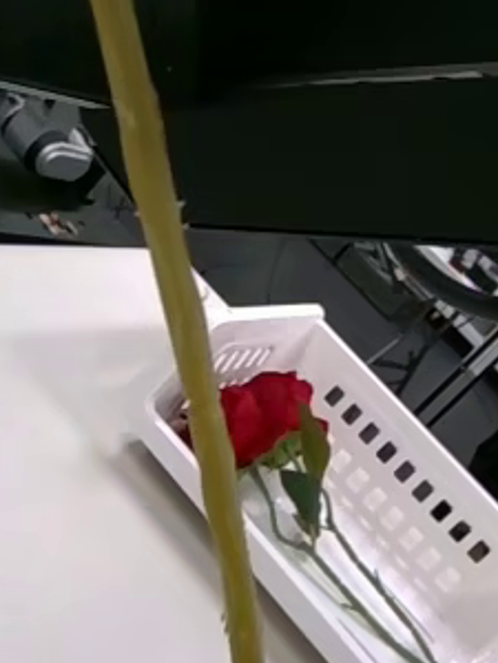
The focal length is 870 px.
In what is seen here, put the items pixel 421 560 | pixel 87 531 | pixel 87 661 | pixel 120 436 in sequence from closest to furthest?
pixel 87 661 → pixel 87 531 → pixel 120 436 → pixel 421 560

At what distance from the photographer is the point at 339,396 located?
87.3cm

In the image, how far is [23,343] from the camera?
0.694 meters

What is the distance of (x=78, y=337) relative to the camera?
767 millimetres

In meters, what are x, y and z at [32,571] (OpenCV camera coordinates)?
(-0.126, 0.140, 0.514)

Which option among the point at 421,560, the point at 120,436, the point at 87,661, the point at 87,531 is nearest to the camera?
the point at 87,661

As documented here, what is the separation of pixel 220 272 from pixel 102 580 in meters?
3.033

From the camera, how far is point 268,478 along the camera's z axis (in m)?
0.723

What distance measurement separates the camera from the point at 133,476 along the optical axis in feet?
2.164

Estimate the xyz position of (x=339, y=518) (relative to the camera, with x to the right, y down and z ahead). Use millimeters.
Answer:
(86, 176, 824)

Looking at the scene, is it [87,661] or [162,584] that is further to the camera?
[162,584]

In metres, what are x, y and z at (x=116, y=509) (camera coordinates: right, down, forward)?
(-0.092, 0.124, 0.614)

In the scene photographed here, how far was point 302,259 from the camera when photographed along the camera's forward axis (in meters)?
4.566

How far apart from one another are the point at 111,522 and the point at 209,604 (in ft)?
0.288

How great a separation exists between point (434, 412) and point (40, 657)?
11.233 ft

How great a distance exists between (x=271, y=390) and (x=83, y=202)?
207.0cm

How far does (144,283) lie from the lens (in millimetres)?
961

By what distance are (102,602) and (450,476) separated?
413mm

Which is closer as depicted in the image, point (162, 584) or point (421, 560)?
point (162, 584)

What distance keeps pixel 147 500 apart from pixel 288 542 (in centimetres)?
13.1

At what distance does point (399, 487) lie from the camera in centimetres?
84.7

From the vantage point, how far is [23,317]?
727 millimetres

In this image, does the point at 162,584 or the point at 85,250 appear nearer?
the point at 162,584
